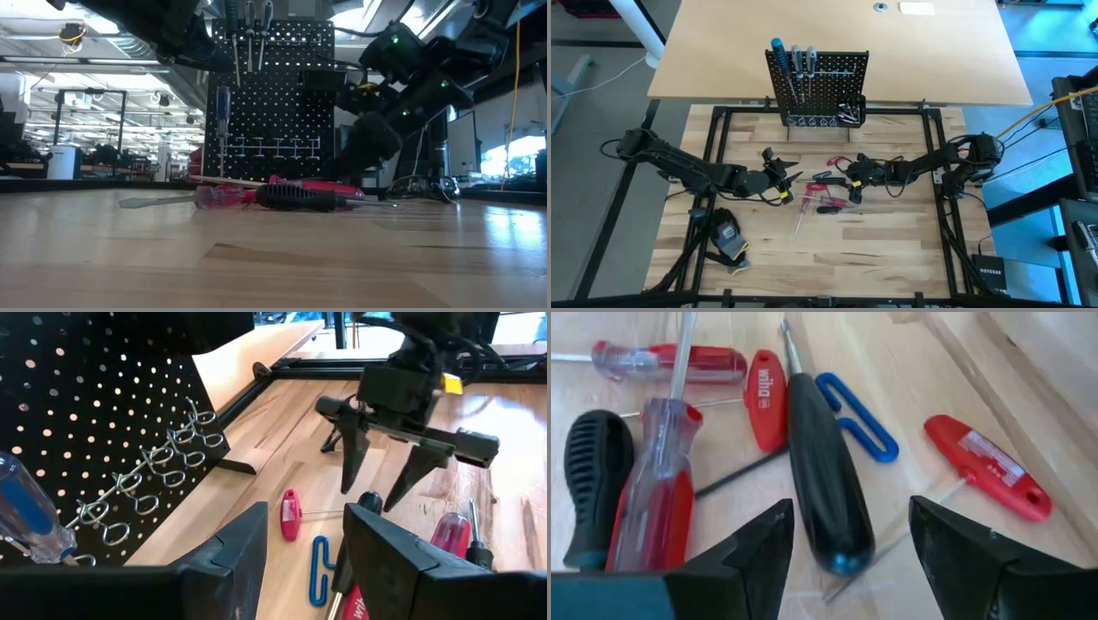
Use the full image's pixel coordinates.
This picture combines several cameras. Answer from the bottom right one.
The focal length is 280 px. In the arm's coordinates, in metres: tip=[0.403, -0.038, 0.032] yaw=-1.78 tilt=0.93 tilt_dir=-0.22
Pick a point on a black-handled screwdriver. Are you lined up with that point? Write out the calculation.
Black-handled screwdriver: pixel (825, 483)
Where the gripper would land if lowered straight down: (849, 512)
Gap right in the picture: about -0.009 m
Gap up in the picture: about 0.013 m
Picture right, in the arm's axes = (cos(yaw), sin(yaw)) = (cos(-1.78), sin(-1.78)) = (-0.208, -0.978)
Picture up, in the arm's axes = (-sin(yaw), cos(yaw)) = (0.978, -0.208)
Move = gap right * picture right + gap up * picture up = -0.009 * (-0.208, -0.978) + 0.013 * (0.978, -0.208) = (0.015, 0.006) m
Target = tip + move = (0.403, -0.038) + (0.015, 0.006) = (0.418, -0.032) m
Distance to move = sqrt(0.015^2 + 0.006^2) = 0.016 m
Lined up (within 0.02 m)? 0.016 < 0.02, so yes
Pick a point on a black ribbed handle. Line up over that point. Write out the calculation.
Black ribbed handle: pixel (594, 483)
Where the gripper would land if lowered straight down: (849, 512)
Gap right in the picture: about -0.116 m
Gap up in the picture: about 0.017 m
Picture right, in the arm's axes = (cos(yaw), sin(yaw)) = (cos(-1.78), sin(-1.78)) = (-0.208, -0.978)
Picture up, in the arm's axes = (-sin(yaw), cos(yaw)) = (0.978, -0.208)
Move = gap right * picture right + gap up * picture up = -0.116 * (-0.208, -0.978) + 0.017 * (0.978, -0.208) = (0.041, 0.110) m
Target = tip + move = (0.403, -0.038) + (0.041, 0.110) = (0.444, 0.072) m
Distance to move = sqrt(0.041^2 + 0.110^2) = 0.117 m
Lined up to begin with (within 0.02 m)? 0.117 >= 0.02, so no
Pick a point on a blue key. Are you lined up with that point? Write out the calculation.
Blue key: pixel (859, 414)
Where the gripper would land if lowered straight down: (849, 512)
Gap right in the picture: about 0.013 m
Gap up in the picture: about 0.078 m
Picture right, in the arm's axes = (cos(yaw), sin(yaw)) = (cos(-1.78), sin(-1.78)) = (-0.208, -0.978)
Picture up, in the arm's axes = (-sin(yaw), cos(yaw)) = (0.978, -0.208)
Move = gap right * picture right + gap up * picture up = 0.013 * (-0.208, -0.978) + 0.078 * (0.978, -0.208) = (0.074, -0.029) m
Target = tip + move = (0.403, -0.038) + (0.074, -0.029) = (0.477, -0.067) m
Distance to move = sqrt(0.074^2 + (-0.029)^2) = 0.079 m
Lined up (within 0.02 m)? 0.079 >= 0.02, so no
